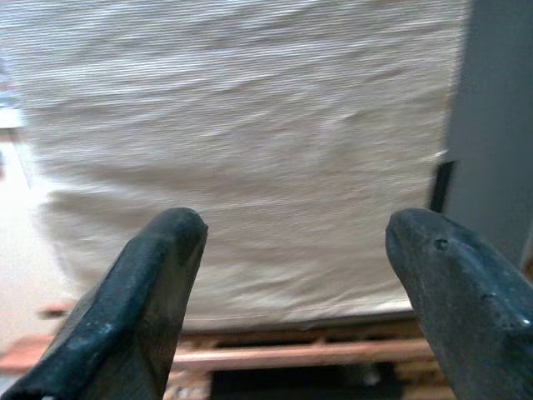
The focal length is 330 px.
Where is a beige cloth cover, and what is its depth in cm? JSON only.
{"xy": [249, 125], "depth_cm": 26.0}
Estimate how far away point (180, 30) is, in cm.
23.5
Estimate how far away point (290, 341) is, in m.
0.35
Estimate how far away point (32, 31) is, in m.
0.24
